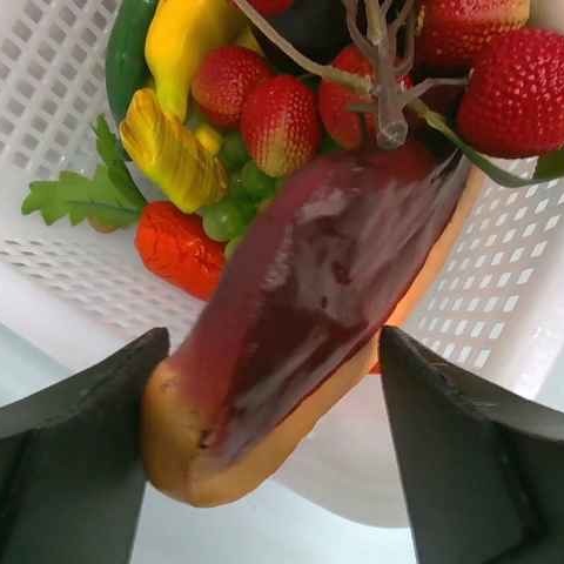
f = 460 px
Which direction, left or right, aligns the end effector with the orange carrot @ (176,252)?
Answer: Left.
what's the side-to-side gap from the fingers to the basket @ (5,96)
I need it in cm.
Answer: Left: 12.6 cm.
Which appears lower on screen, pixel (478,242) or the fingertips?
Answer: The fingertips.
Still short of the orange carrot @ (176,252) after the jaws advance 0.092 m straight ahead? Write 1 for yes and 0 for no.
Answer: 0
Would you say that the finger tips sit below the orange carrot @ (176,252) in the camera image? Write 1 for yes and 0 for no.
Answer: 1.
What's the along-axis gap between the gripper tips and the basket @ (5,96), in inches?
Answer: Approx. 4.8 in.
